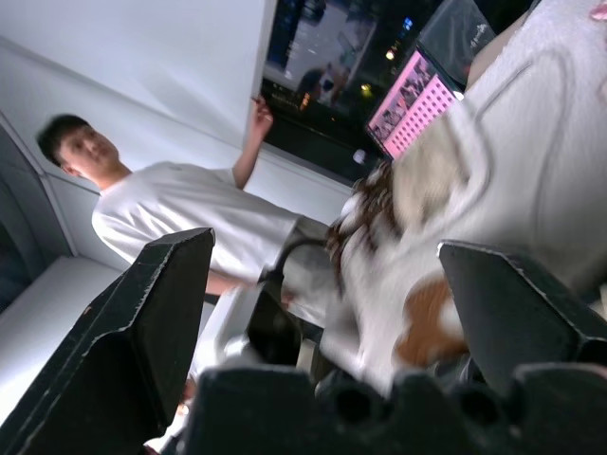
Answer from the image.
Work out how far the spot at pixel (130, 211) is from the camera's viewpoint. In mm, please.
994
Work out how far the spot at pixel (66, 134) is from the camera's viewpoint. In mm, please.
1034
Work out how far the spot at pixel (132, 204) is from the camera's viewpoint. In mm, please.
1001
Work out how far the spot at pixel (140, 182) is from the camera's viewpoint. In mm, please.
1042
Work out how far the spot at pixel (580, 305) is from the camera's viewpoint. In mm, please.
66
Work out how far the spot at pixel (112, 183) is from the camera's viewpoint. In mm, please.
1076
